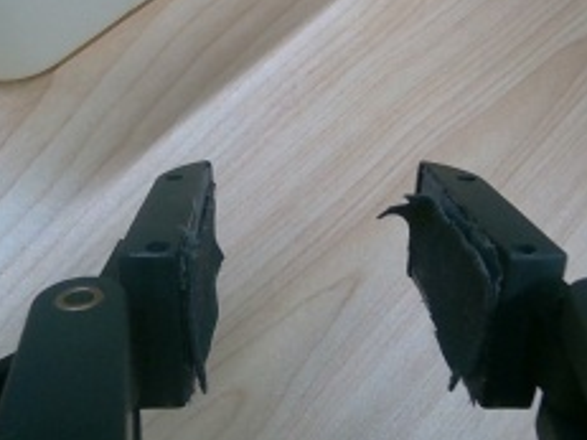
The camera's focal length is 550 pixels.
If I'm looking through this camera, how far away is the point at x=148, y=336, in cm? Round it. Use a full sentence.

The camera is separated from the point at x=148, y=336 by 8 centimeters.

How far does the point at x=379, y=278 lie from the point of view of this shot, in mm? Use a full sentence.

From where the picture was taken, the point at x=379, y=278 is about 172 millimeters away.

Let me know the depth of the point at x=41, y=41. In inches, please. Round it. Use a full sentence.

The point at x=41, y=41 appears at a camera distance of 6 inches.

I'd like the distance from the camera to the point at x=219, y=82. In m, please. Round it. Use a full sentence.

The point at x=219, y=82 lies at roughly 0.19 meters from the camera.

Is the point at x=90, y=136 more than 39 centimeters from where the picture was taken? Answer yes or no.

no

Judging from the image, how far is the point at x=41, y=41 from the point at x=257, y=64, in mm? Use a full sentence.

A straight line from the point at x=41, y=41 to the point at x=257, y=64 would be 69 millimeters long.

